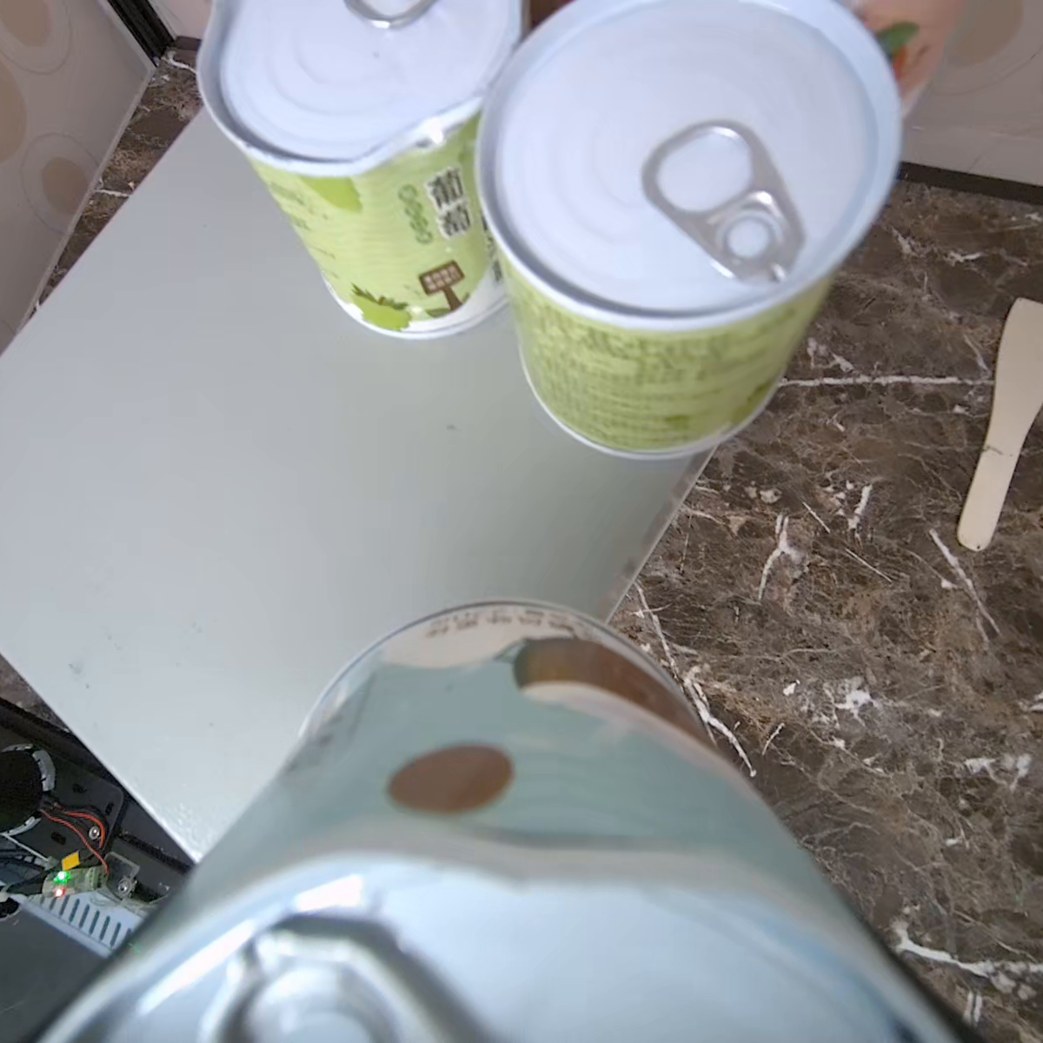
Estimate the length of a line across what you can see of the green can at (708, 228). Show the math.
True span ≈ 6.5 cm
Edges: (490, 228), (867, 228)
Apparent span = 867 - 490 = 377 px
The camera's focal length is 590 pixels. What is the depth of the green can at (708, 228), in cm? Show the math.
Distance from the camera = focal length * true span / apparent span = 590 * 6.5 / 377 = 10.2 cm
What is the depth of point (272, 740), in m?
0.156
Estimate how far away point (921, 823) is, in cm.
42.8
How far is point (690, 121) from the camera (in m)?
0.110
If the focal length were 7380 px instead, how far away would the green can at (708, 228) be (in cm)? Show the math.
Distance from the camera = focal length * true span / apparent span = 7380 * 6.5 / 377 = 127.2 cm
